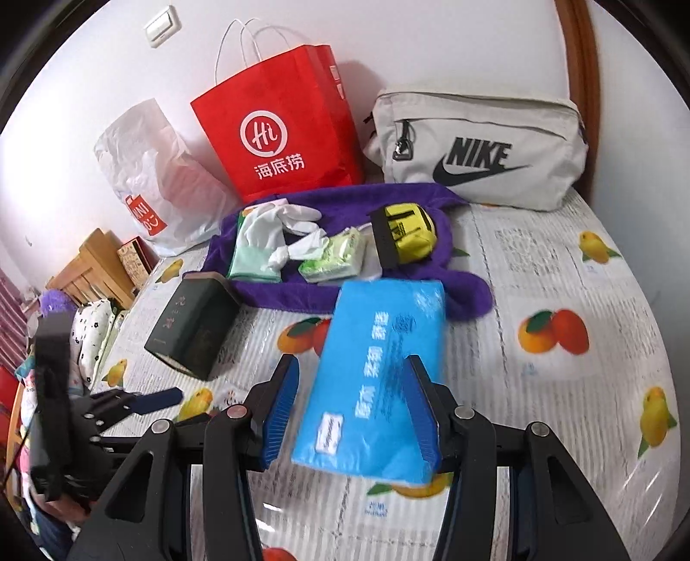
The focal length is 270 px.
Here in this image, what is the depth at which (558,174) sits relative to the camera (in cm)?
26.4

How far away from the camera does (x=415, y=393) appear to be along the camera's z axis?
97 mm

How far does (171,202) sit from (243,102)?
0.701 ft

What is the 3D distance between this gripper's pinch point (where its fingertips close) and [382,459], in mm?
63

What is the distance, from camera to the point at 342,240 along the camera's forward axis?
300mm

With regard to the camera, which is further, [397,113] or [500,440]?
[397,113]

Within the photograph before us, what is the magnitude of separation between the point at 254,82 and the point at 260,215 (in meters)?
0.213

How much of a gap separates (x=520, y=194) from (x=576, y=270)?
13.7cm

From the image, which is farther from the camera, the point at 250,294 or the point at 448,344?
the point at 250,294

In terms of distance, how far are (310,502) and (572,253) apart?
393 mm

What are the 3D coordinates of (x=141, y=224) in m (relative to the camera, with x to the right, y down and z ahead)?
(-0.439, -0.145, 0.417)

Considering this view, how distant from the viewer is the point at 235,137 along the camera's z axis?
14.12 inches

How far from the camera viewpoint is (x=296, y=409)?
0.742 feet

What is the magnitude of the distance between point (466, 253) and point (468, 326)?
102mm

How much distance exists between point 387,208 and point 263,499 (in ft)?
1.165

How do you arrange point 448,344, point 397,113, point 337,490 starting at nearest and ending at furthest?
point 337,490, point 448,344, point 397,113

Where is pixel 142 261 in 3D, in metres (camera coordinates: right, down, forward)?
(-0.728, -0.113, 0.718)

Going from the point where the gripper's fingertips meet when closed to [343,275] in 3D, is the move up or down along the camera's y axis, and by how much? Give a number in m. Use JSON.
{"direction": "up", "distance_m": 0.056}

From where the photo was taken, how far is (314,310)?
0.286 m

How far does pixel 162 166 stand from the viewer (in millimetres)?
338

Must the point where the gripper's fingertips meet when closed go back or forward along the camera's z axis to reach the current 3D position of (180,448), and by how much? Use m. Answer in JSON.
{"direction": "back", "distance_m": 0.069}

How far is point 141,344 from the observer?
347 millimetres

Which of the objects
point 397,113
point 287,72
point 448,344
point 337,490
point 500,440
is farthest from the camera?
point 397,113

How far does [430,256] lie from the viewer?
268 millimetres

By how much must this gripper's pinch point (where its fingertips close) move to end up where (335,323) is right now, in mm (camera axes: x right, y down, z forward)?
(-13, -13, 78)

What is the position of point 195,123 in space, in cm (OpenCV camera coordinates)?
(-34.7, -37.9, 42.7)

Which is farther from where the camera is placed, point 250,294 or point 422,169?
point 422,169
